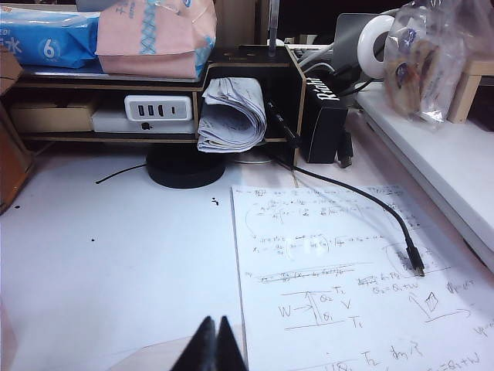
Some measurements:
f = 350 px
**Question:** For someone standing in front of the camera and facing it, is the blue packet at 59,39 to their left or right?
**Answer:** Right

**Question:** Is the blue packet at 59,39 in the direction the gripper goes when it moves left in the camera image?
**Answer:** Yes

